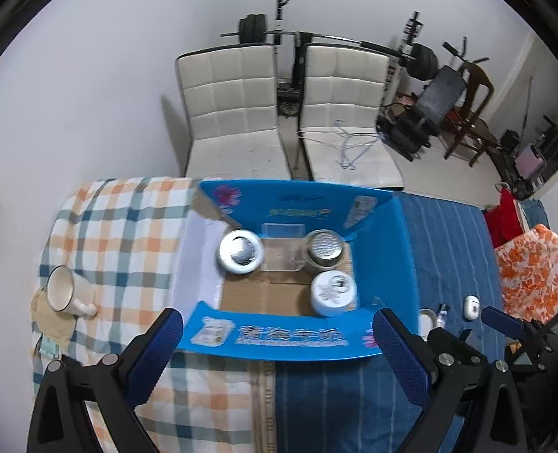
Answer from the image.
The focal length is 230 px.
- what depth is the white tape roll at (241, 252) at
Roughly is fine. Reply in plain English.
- The camera is 37 centimetres from the white tape roll at (241, 252).
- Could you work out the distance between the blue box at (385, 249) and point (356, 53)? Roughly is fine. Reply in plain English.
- About 85 centimetres apart.
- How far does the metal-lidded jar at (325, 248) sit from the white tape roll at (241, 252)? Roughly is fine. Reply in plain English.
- Roughly 13 centimetres.
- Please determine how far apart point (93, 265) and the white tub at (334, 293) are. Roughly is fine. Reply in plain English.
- Somewhere around 48 centimetres.
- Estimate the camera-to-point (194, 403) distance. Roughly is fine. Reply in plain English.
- About 28 centimetres.
